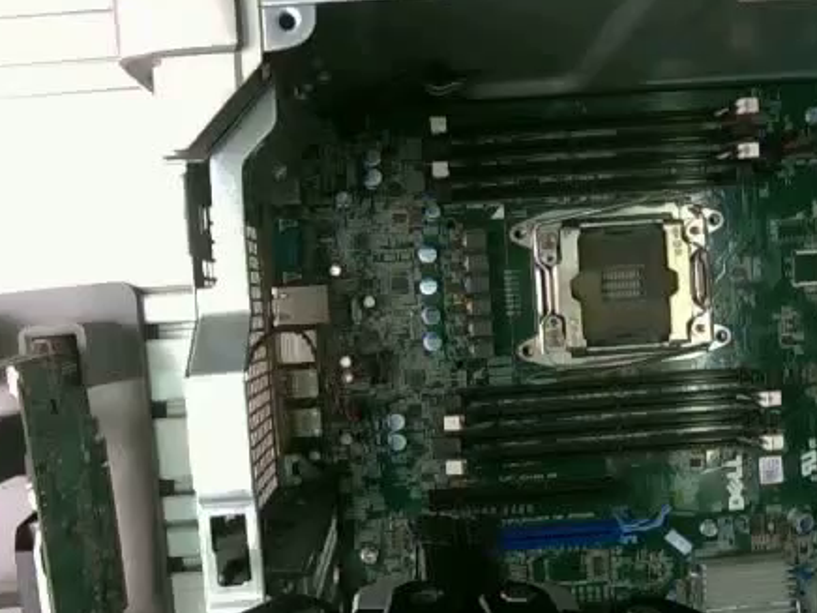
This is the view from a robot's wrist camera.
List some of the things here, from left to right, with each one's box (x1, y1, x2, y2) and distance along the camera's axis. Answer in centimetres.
black RAM slot: [442, 137, 736, 171]; 35.1 cm
black RAM slot: [444, 109, 759, 148]; 35.0 cm
black RAM slot: [446, 167, 740, 202]; 35.2 cm
black RAM slot: [448, 148, 733, 182]; 35.1 cm
black RAM slot: [455, 399, 751, 444]; 35.5 cm
black RAM slot: [459, 367, 766, 403]; 35.4 cm
black RAM slot: [463, 381, 755, 424]; 35.3 cm
black RAM slot: [465, 414, 765, 461]; 35.3 cm
silver CPU socket: [510, 202, 731, 367]; 35.2 cm

